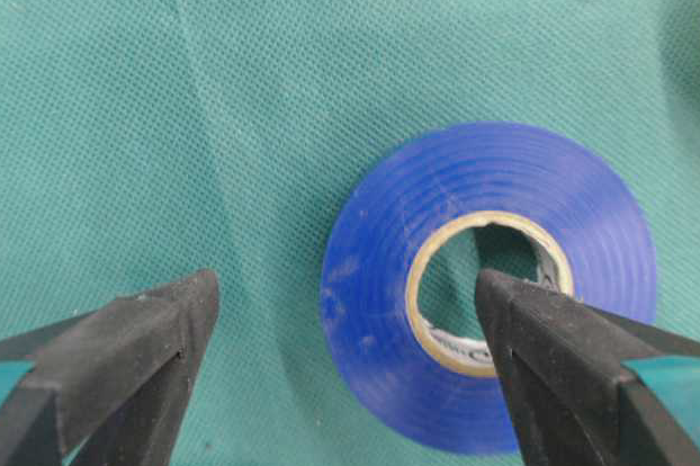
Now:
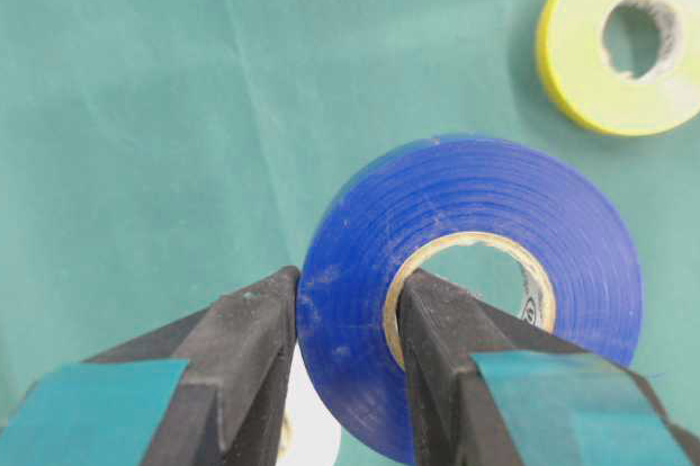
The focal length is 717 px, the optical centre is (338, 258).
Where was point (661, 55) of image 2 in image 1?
out of view
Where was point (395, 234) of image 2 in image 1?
moved
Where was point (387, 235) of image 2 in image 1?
moved
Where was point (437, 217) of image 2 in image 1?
moved
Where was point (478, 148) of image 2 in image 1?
moved
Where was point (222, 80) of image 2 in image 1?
[144, 55]
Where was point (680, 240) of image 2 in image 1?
out of view
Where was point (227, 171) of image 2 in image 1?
[156, 219]
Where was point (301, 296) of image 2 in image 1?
moved
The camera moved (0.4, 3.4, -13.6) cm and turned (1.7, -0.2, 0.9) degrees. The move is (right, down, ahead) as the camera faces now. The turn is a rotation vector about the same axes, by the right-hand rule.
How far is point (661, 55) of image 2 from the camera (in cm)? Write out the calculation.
Same point in image 1: out of view, so can't triangulate
Depth by eye ~ 29.3 cm
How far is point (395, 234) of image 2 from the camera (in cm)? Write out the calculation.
Same point in image 1: it moved, so can't triangulate
Depth by eye ~ 13.8 cm
